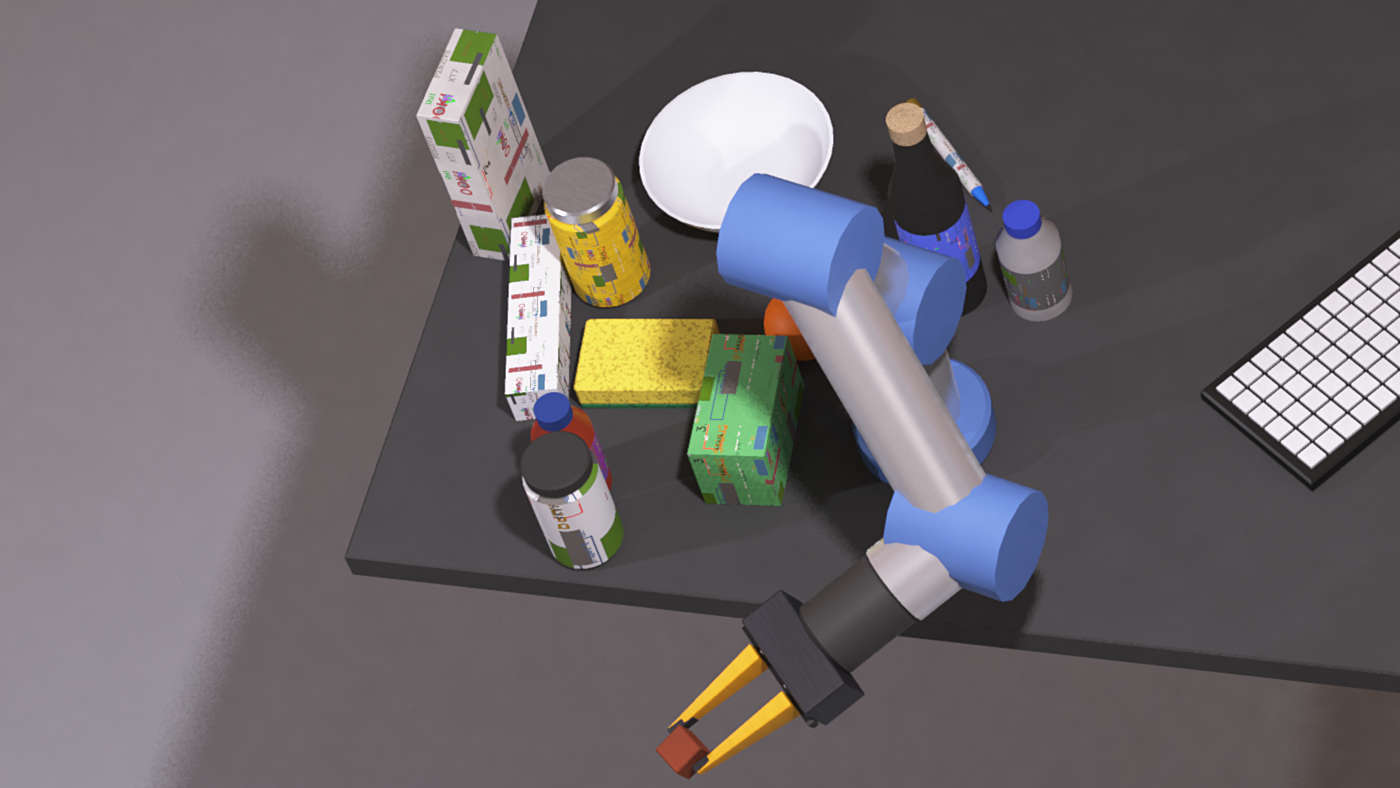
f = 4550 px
Operator: Is the width of the sponge located at (643, 362) above 0.16 ft?
Robot: Yes
Operator: Report the depth value at the bottle located at (931, 200). Use feet. Tell me briefly.
Robot: Looks like 11.9 ft.
Operator: distance camera the sponge located at (643, 362)
Use feet. Tell me briefly.
Robot: 12.3 ft or so.
Operator: depth from camera for the bowl located at (732, 143)
Use feet. Tell me briefly.
Robot: About 12.8 ft from the camera.
